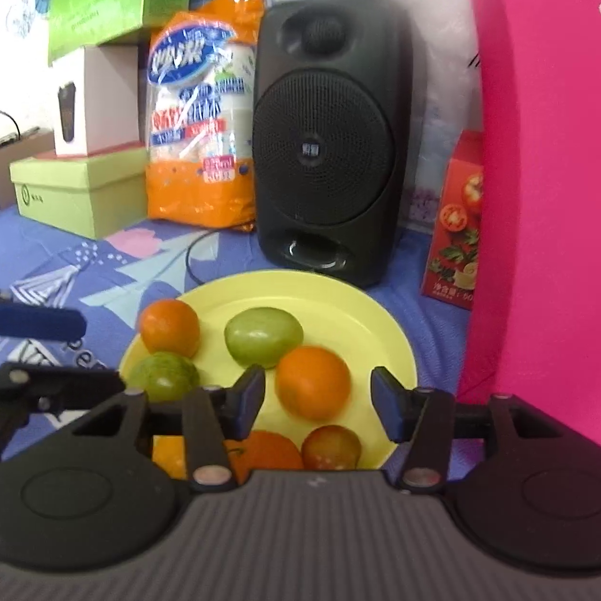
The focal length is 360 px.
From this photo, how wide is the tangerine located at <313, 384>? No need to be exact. about 4 cm
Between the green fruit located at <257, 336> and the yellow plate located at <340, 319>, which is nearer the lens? the green fruit
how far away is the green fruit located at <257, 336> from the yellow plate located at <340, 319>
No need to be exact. about 7 cm
